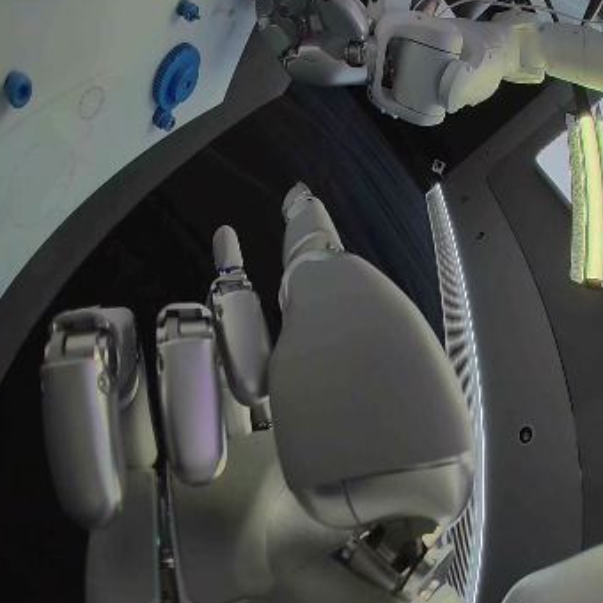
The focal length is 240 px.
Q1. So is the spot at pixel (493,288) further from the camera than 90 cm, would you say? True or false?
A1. True.

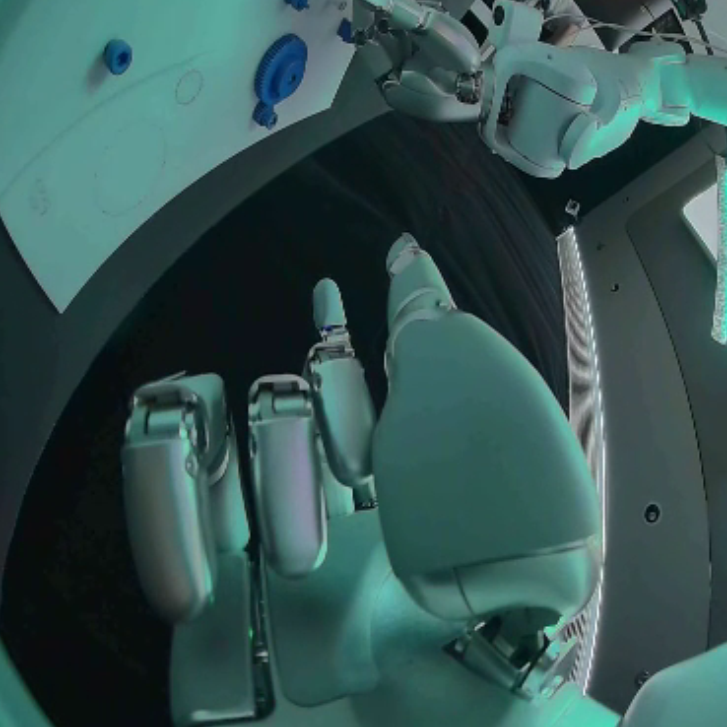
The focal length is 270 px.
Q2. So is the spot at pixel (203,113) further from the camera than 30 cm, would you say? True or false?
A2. False.

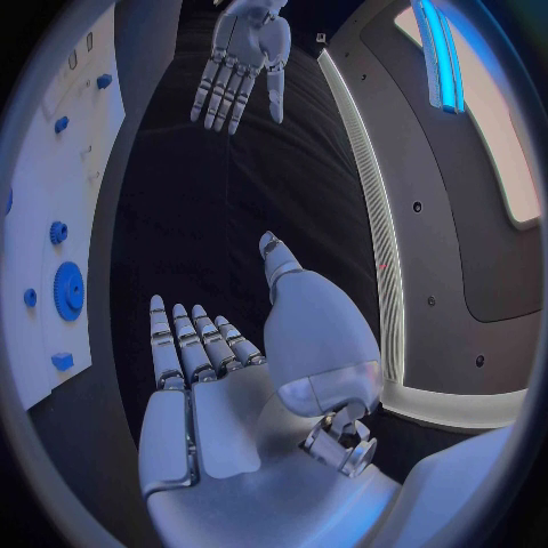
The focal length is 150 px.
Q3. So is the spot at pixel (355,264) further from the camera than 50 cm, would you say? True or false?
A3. True.

